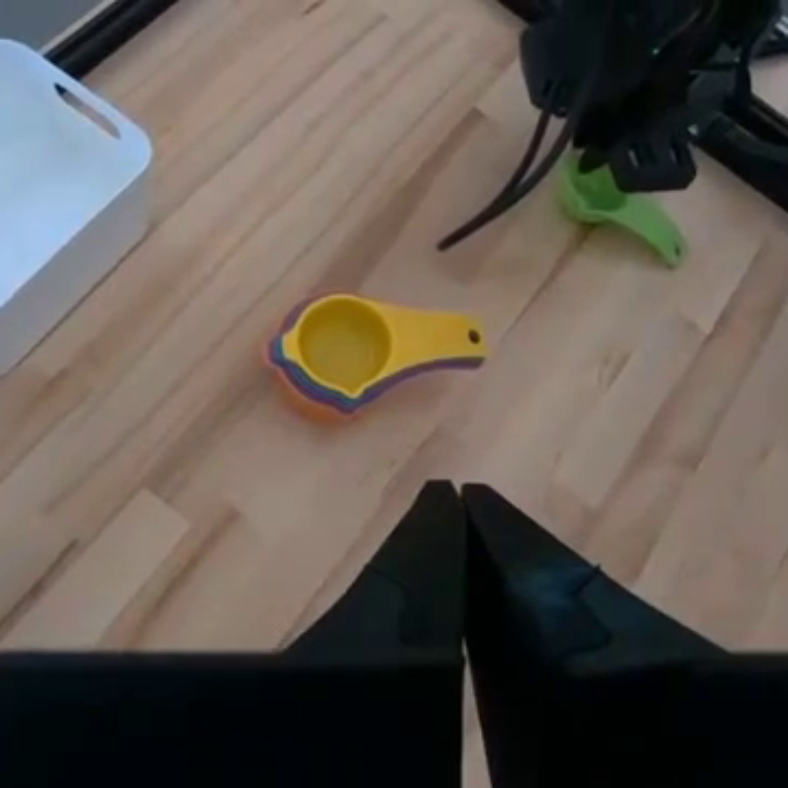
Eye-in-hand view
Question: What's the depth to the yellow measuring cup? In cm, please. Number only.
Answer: 47.2

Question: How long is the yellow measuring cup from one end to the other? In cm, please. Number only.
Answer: 11.9

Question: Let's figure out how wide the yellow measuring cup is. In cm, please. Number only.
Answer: 6.4

